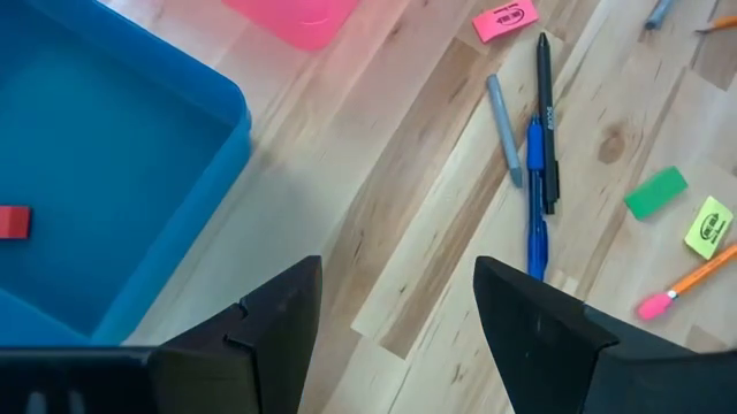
**Question:** Seen by the camera, which item is not farther right, the blue pen near (536,153) or the red eraser near (14,213)? Return JSON.
**Answer:** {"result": "the red eraser"}

**Question:** To place a cup beside the red eraser near (14,213) on the side away from the grey crayon near (492,82), should it go right or left of the red eraser near (14,213) in the image? Return JSON.
**Answer:** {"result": "left"}

**Question:** If this image is rotated 90 degrees counterclockwise, would the black pen near (551,189) end up above or below the gripper? Return JSON.
**Answer:** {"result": "above"}

